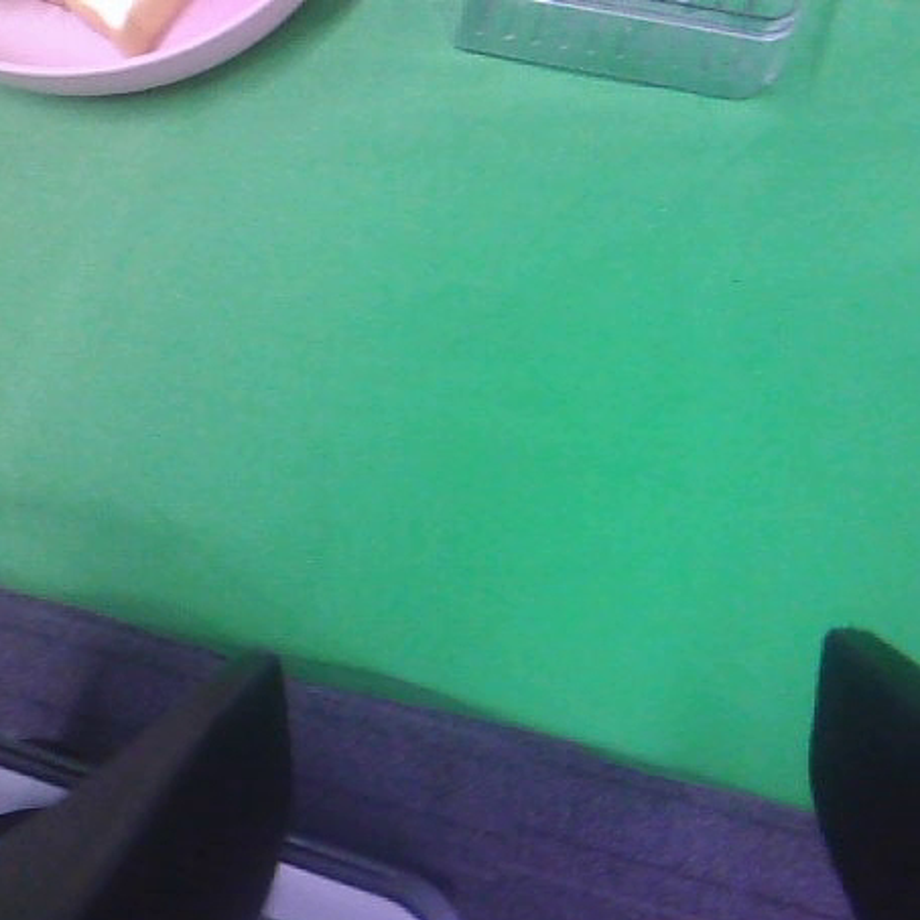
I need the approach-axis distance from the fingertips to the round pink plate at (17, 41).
12.6 inches
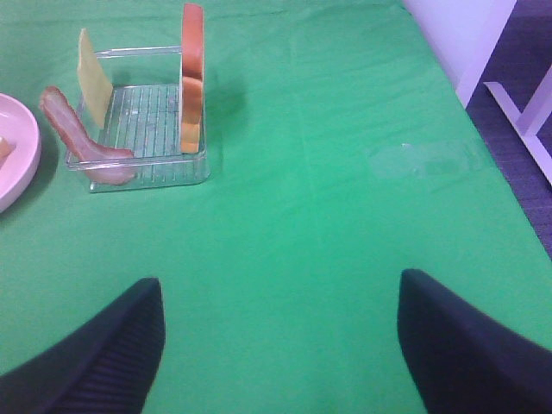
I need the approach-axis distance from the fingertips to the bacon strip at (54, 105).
12.0 inches
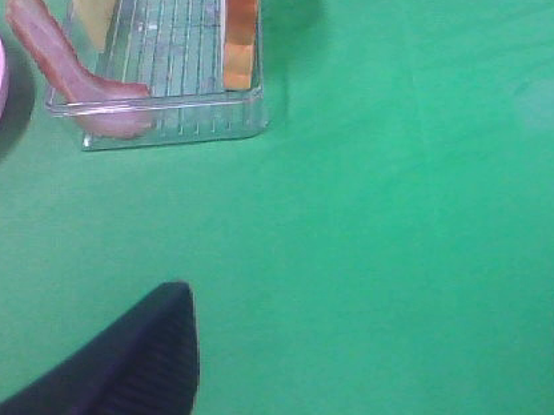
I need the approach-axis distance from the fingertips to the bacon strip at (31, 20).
12.0 inches
